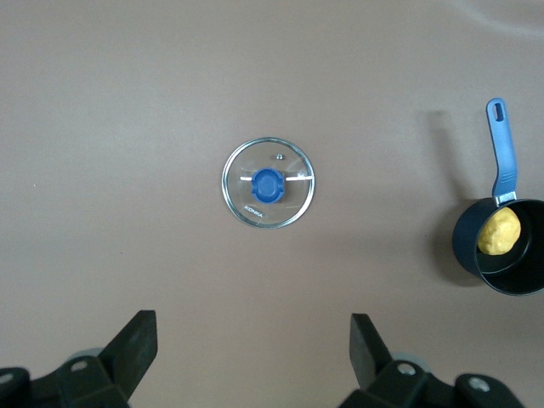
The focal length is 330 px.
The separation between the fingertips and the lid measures 41 cm.
